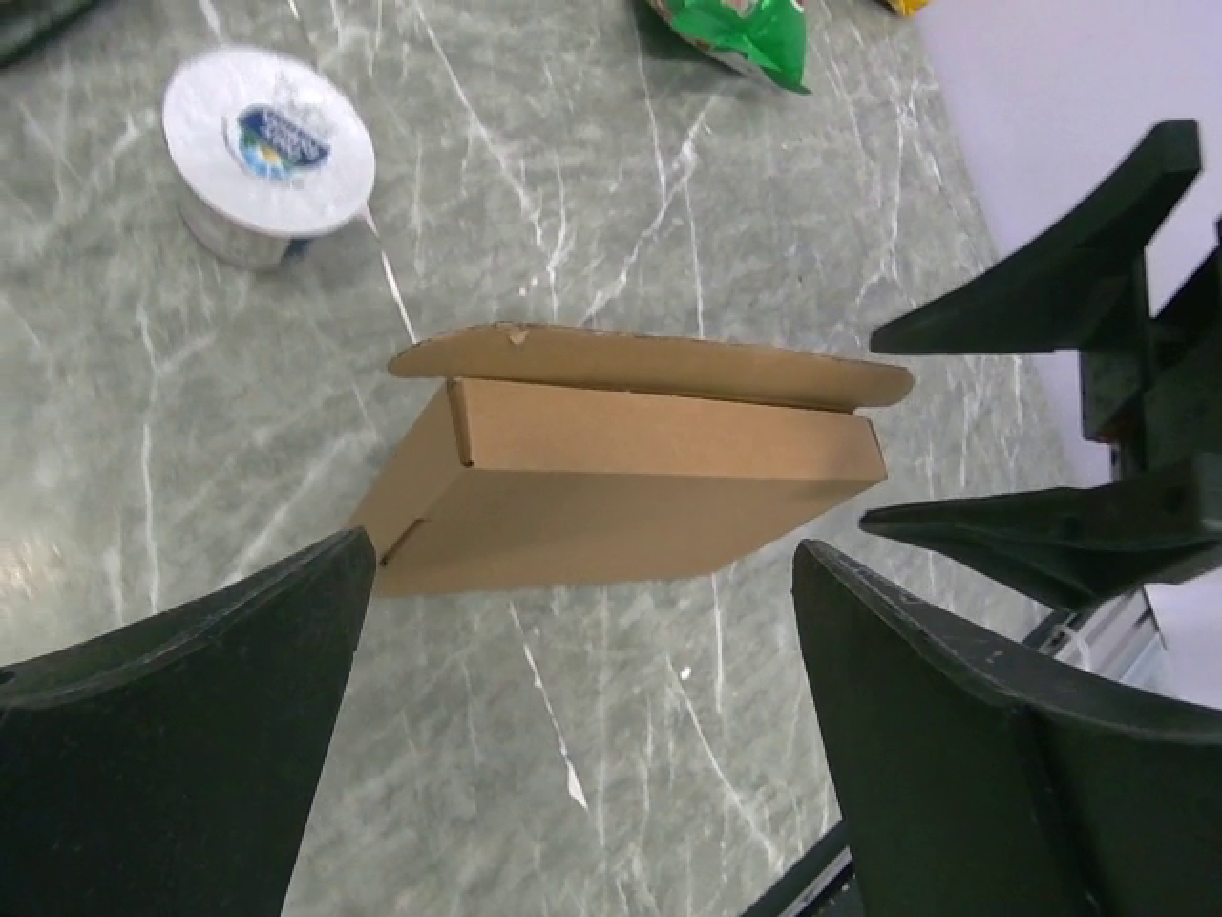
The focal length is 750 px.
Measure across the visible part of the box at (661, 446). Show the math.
Physical size ≈ 19.3 cm
Edges: (388, 464), (874, 432)
Size in the image = sqrt((874 - 388)^2 + (464 - 432)^2) = 487 px
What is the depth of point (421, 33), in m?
0.39
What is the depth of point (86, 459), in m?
0.28
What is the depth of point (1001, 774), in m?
0.07
